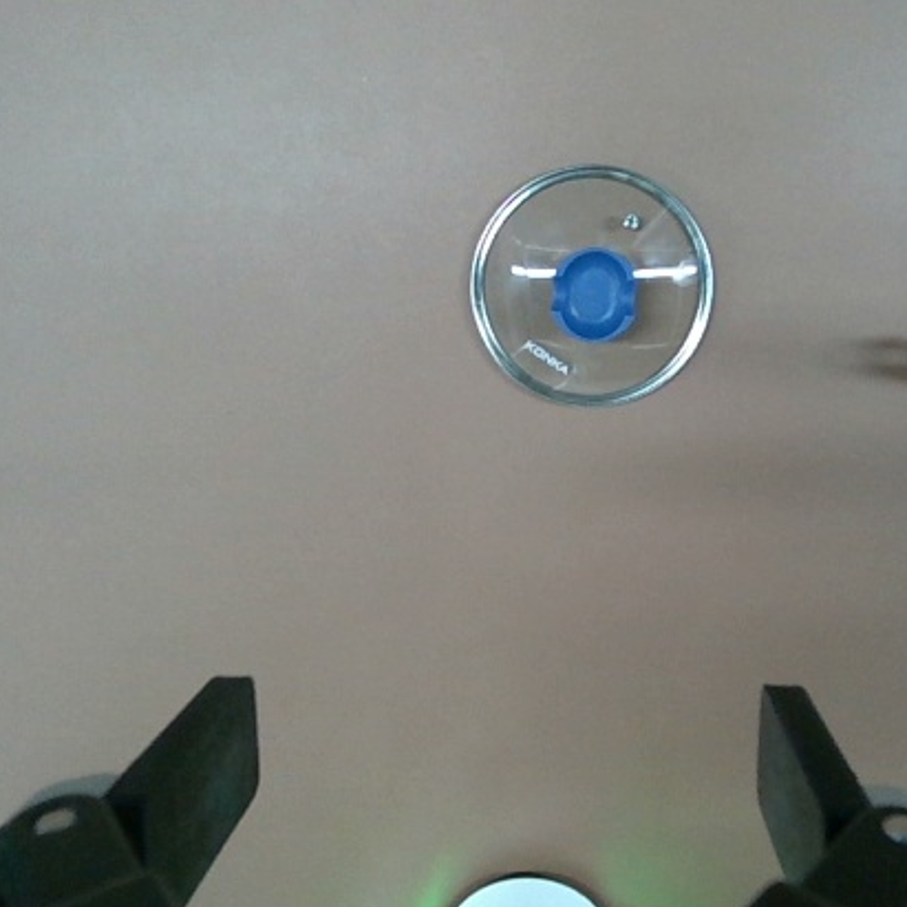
[request] How far must the fingertips go to be at the lid at [590, 287]?
[reply] roughly 424 millimetres
